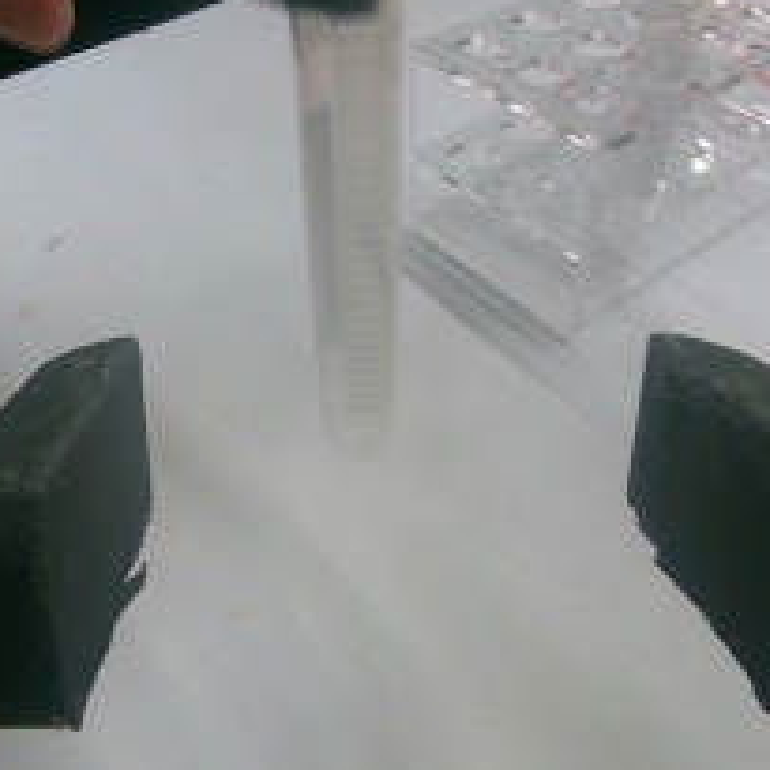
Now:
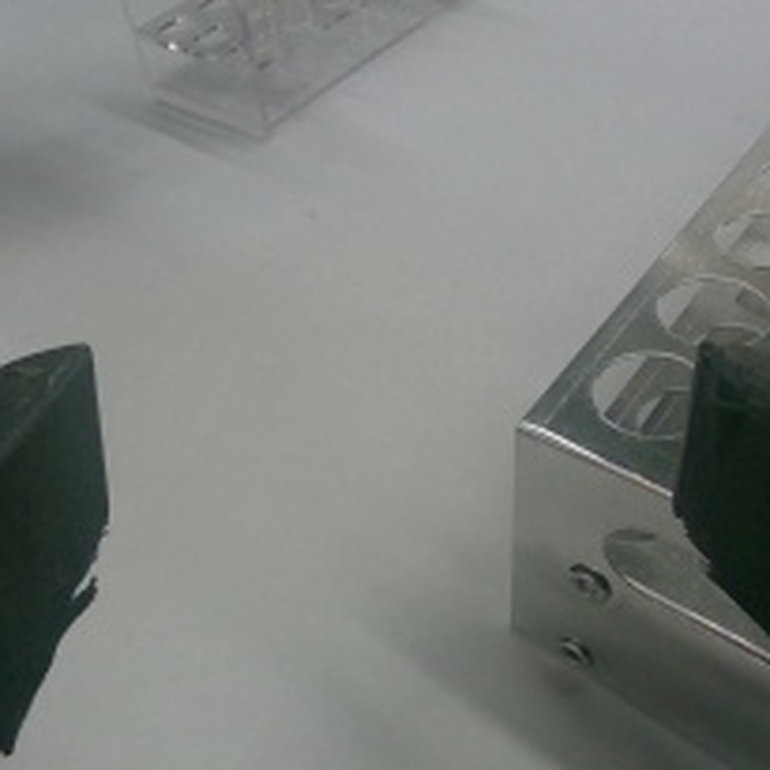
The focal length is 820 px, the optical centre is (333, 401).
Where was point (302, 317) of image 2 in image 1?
[644, 699]
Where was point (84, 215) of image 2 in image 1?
[323, 410]
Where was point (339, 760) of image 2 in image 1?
out of view
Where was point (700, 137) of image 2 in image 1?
out of view
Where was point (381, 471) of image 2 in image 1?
out of view
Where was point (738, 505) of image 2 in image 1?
on the gripper
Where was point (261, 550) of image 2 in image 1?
out of view
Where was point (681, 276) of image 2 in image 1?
out of view
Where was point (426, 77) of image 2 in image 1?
out of view
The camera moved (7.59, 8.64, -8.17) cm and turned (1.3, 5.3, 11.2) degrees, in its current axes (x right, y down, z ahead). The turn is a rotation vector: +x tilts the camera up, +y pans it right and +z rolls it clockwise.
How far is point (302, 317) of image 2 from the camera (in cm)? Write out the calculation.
Same point in image 1: (644, 699)
Lens distortion: small
With the camera's turn undone = (644, 699) rotated by (-1.3, -5.3, -11.2) degrees = (614, 653)
Parallax in y = 653 - 317 = 336 px
Pixels from centre = 653 - 401 = 252 px
Depth = (focal length * move down - pixels from centre * move ahead) / parallax = (820 * 8.64 - 252 * (-8.17)) / 336 = (7084.8 - (-2058.84)) / 336 = 9143.64 / 336 = 27.2 cm
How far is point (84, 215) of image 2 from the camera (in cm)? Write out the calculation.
Same point in image 1: (323, 410)
Lens distortion: small
With the camera's turn undone = (323, 410) rotated by (-1.3, -5.3, -11.2) degrees = (251, 438)
Parallax in y = 438 - 215 = 223 px
Pixels from centre = 438 - 401 = 37 px
Depth = (focal length * move down - pixels from centre * move ahead) / parallax = (820 * 8.64 - 37 * (-8.17)) / 223 = (7084.8 - (-302.29)) / 223 = 7387.09 / 223 = 33.1 cm
